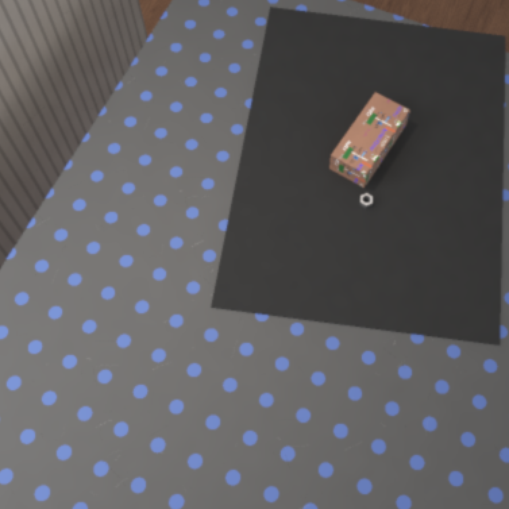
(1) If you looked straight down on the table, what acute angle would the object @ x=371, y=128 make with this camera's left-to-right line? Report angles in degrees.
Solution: 57
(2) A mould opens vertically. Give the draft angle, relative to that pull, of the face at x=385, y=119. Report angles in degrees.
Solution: 90
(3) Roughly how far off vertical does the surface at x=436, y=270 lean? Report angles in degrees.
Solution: 90
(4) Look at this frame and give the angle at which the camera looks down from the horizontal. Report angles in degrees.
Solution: 67
